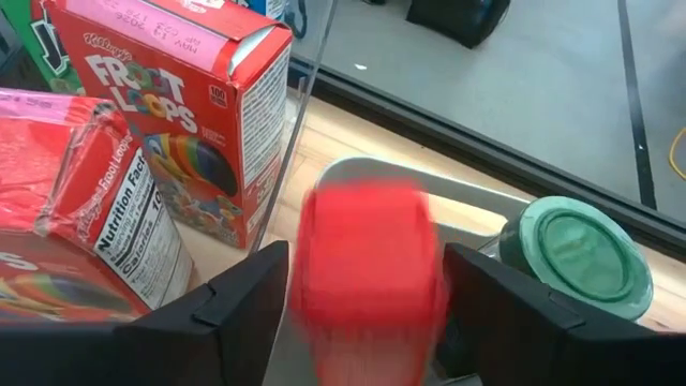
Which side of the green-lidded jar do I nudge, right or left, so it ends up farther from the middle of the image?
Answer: left
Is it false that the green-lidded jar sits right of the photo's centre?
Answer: no
